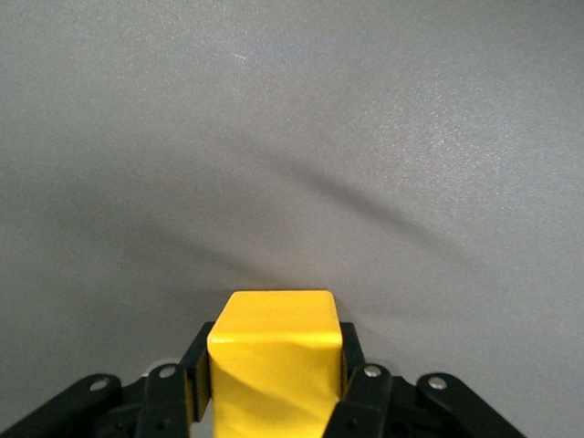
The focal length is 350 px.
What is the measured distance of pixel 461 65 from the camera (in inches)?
6.48

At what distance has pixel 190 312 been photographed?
180 millimetres

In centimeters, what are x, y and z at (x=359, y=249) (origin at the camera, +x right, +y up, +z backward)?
(3.2, -1.4, -17.6)

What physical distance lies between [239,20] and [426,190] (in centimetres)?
11.9

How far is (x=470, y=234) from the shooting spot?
0.175m

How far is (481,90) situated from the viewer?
166 mm

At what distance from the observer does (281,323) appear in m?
0.139

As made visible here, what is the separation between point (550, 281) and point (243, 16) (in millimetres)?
199

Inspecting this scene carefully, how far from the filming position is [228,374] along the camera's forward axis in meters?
0.131

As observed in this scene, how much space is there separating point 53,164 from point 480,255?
0.216m

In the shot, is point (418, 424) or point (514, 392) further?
point (514, 392)

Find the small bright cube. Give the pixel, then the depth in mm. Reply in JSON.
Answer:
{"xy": [273, 364], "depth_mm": 130}

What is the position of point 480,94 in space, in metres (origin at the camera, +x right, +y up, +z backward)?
(0.088, 0.060, -0.166)

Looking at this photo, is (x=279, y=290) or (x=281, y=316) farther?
(x=279, y=290)

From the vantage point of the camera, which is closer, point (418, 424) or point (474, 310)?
point (418, 424)

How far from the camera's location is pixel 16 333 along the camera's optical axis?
0.597ft

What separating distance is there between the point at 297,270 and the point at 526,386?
13.7 cm

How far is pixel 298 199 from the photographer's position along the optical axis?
0.173m
